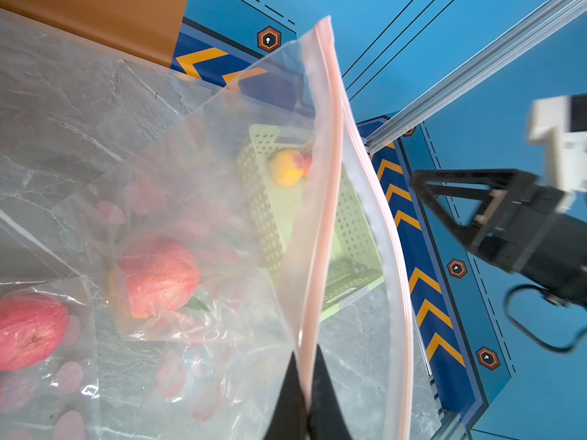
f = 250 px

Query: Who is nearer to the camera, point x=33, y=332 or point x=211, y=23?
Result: Point x=33, y=332.
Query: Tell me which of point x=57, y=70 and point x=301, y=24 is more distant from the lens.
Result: Point x=301, y=24.
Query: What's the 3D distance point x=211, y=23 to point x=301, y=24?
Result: Around 14.9 cm.
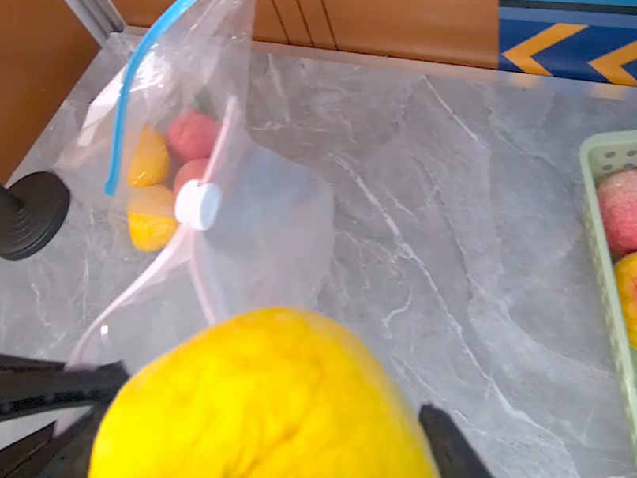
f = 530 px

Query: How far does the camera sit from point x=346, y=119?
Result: Around 60.3 cm.
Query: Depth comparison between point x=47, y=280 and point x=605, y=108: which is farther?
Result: Point x=47, y=280.
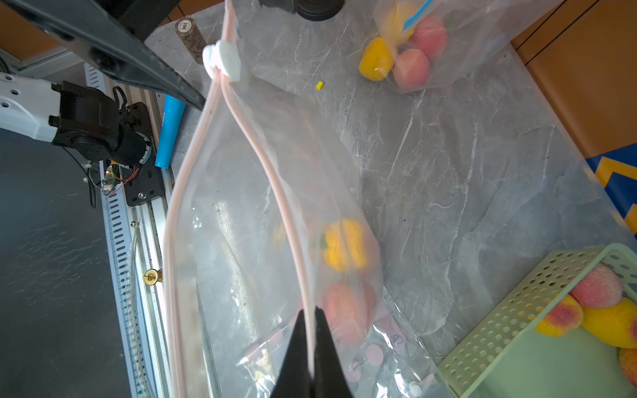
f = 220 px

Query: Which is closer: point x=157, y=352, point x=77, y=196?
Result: Point x=157, y=352.
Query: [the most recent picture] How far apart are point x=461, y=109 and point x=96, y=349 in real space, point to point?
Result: Around 76.7 cm.
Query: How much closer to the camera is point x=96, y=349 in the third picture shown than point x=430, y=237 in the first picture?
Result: 28.1 cm.
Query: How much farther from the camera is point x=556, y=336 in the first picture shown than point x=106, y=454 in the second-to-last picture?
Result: 38.6 cm.
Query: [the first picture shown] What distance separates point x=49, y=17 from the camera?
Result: Around 36.4 cm.
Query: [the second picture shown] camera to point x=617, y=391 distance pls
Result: Around 43.6 cm.
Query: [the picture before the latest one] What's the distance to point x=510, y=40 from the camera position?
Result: Around 56.1 cm.
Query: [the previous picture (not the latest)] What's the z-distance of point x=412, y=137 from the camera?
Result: Around 57.2 cm.
